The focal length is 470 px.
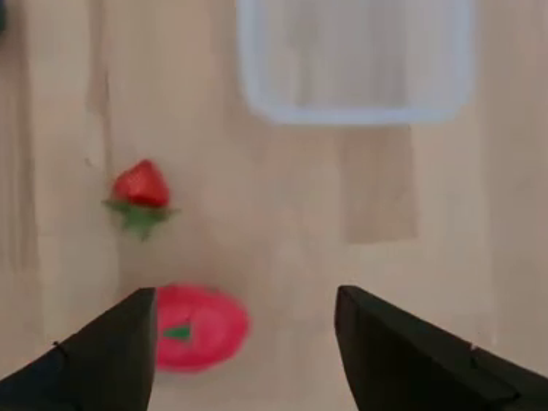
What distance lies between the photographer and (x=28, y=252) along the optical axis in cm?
25.9

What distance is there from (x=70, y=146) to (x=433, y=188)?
0.734 feet

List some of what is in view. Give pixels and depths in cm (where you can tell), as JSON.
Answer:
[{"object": "clear tupperware", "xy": [351, 41]}, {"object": "large red strawberry", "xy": [201, 324], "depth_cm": 23.8}]

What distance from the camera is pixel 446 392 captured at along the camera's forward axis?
68 mm

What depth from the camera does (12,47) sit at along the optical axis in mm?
265

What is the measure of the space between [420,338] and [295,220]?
8.41 inches

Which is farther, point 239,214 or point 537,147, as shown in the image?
point 537,147

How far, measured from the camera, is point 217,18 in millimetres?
291

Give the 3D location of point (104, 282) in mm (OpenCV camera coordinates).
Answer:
(-101, 45, 267)

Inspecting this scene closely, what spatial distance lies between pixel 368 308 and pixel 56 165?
231mm

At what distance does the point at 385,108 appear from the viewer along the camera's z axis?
0.307 m

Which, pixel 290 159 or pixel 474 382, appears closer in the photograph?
pixel 474 382

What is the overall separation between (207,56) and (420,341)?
0.246m

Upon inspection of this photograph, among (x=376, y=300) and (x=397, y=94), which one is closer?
(x=376, y=300)

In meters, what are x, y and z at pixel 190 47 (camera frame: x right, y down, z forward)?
(-0.052, -0.096, 0.286)

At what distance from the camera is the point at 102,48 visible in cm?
27.6

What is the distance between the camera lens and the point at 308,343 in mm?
290

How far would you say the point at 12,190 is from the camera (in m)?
0.259
